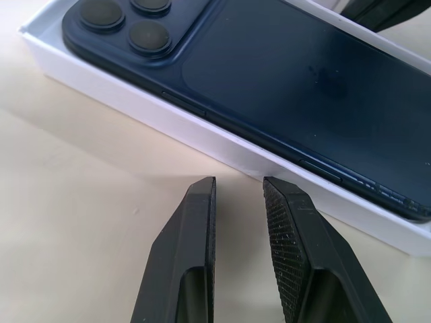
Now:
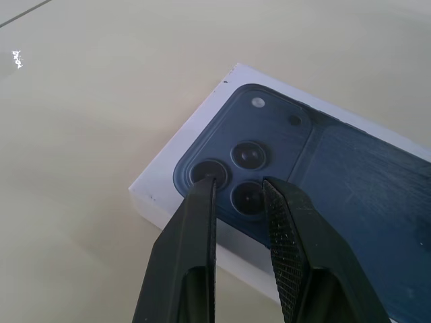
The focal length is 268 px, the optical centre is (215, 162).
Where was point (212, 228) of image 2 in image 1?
on the gripper
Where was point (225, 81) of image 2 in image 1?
out of view
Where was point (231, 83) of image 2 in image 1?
out of view
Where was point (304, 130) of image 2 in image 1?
out of view
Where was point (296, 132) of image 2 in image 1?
out of view
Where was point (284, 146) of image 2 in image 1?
out of view
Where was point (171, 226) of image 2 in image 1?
on the gripper
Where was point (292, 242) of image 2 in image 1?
on the gripper
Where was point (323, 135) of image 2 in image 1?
out of view
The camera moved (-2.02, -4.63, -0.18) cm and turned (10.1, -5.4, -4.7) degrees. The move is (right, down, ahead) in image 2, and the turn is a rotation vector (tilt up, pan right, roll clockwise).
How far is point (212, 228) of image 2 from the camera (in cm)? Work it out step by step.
In image 1: it moves with the camera, so can't triangulate
Depth ~ 6.9 cm
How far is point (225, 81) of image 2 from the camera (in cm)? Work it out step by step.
In image 1: out of view, so can't triangulate
Depth ~ 14.7 cm
